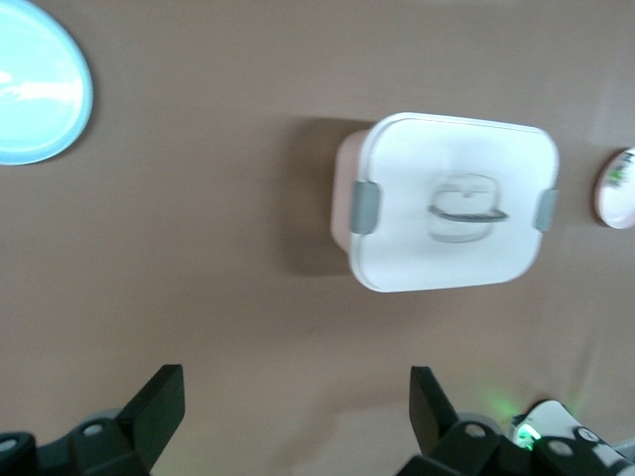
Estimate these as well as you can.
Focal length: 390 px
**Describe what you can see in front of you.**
A closed container with a white lid, a handle on top and grey-blue side clips sits on a plain brownish surface. A round light-blue item is partly visible at the upper left, and a small white round item with a bit of green on it is at the right edge. My two black gripper fingers reach in from the bottom, with a green glow near the right one.

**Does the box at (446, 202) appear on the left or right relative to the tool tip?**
From what I can see, right.

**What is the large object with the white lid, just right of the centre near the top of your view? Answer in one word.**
Container

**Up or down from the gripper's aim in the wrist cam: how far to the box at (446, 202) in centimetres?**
Nudge it 8.4 cm up.

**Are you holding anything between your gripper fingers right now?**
No, nothing.

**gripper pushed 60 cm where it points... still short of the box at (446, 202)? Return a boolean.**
false

